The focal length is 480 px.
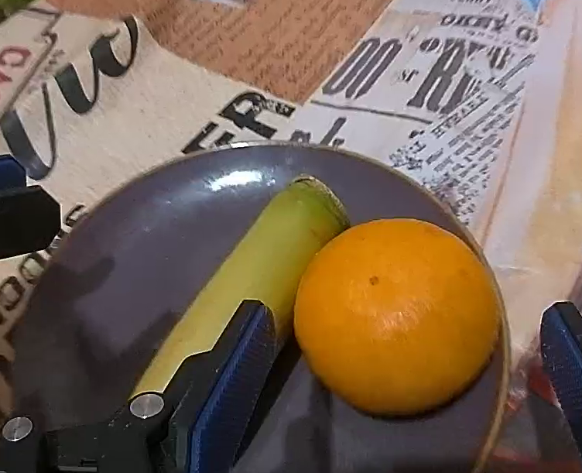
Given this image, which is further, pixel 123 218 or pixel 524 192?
pixel 123 218

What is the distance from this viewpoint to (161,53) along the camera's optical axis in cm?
31.2

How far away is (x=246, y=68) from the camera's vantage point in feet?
0.96

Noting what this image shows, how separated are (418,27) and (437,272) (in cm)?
20.7

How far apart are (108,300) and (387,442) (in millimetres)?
129

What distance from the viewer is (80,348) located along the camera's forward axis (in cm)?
18.7

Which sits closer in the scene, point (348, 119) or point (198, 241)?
point (198, 241)

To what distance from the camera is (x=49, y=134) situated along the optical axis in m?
0.28

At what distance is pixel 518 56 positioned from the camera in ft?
0.77

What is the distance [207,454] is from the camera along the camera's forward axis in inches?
3.10

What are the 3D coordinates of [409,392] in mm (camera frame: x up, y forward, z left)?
(-47, 135, -34)

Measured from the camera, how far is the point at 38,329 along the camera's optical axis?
0.18 m

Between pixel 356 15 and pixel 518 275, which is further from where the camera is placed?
pixel 356 15

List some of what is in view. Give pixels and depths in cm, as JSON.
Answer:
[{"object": "plate", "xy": [124, 299], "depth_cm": 20.1}, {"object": "banana", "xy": [257, 277], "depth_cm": 16.1}, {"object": "worktop", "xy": [574, 175], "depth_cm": 18.5}, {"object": "orange", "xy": [395, 313], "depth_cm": 13.3}]

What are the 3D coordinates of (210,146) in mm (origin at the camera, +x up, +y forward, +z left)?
(48, 259, 45)

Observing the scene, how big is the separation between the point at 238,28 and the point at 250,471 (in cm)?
27.8

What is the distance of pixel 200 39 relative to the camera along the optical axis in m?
0.32

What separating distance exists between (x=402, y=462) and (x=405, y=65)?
21.3 centimetres
